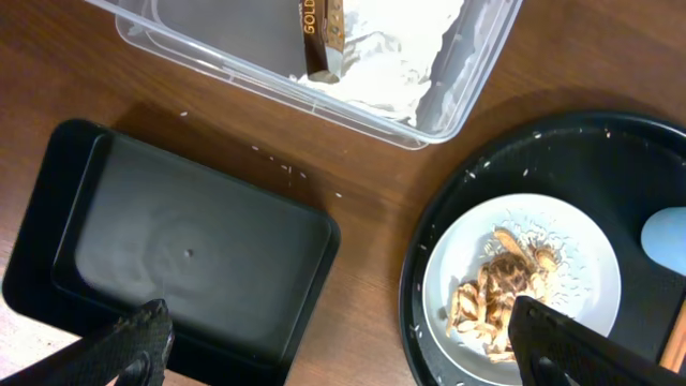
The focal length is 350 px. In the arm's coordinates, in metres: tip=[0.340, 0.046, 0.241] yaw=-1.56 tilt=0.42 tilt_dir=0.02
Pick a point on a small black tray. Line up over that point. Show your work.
Small black tray: at (148, 228)
Where the gripper would land: (344, 218)
Offset right in the picture ≈ -0.196 m
Offset up in the picture ≈ -0.012 m
Picture right, in the arm's axes = (cos(yaw), sin(yaw)) = (cos(-1.56), sin(-1.56)) = (0.011, -1.000)
Picture up, in the arm's axes = (-sin(yaw), cos(yaw)) = (1.000, 0.011)
Move = offset right * picture right + offset up * picture up = -0.196 * (0.011, -1.000) + (-0.012) * (1.000, 0.011) = (-0.014, 0.196) m
Goal = tip + move = (0.340, 0.046) + (-0.014, 0.196) = (0.326, 0.242) m
Length of the move = sqrt((-0.014)^2 + 0.196^2) = 0.196 m
Lined up to begin with (within 0.02 m)? 0.196 >= 0.02, so no
